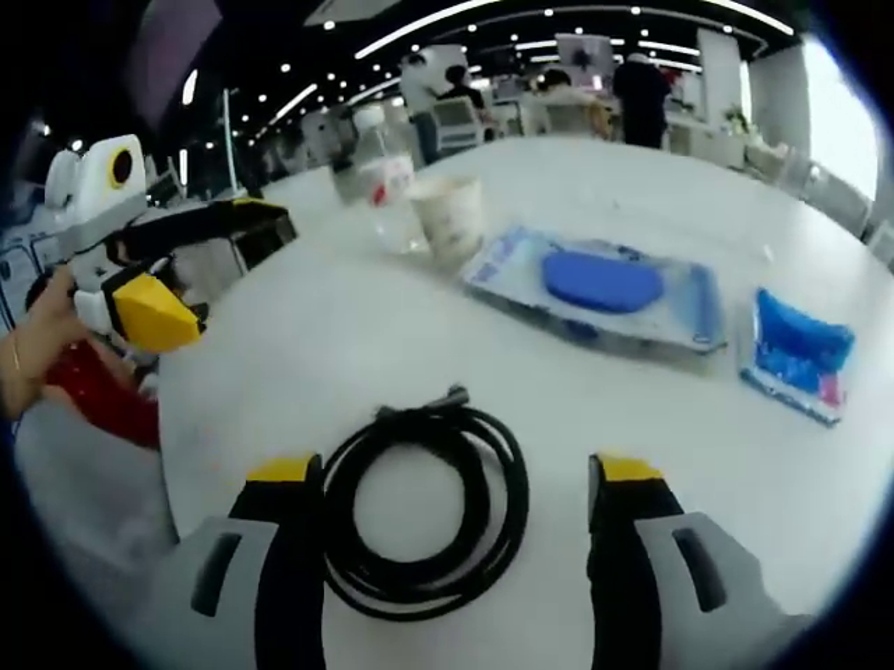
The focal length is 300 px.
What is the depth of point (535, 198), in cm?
39.1
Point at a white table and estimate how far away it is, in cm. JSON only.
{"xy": [280, 335], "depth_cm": 27.4}
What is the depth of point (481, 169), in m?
0.576
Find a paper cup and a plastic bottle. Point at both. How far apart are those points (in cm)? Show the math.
Paper cup: at (450, 217), depth: about 24.6 cm
Plastic bottle: at (380, 179), depth: about 27.6 cm
Offset across the image: about 9.4 cm
Depth offset = 27.6 - 24.6 = 3.0 cm
Total distance = sqrt(offset across the image^2 + depth offset^2) = sqrt(9.4^2 + 3.0^2) = 9.9 cm
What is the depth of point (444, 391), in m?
0.184
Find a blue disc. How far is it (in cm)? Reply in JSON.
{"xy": [608, 286], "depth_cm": 20.2}
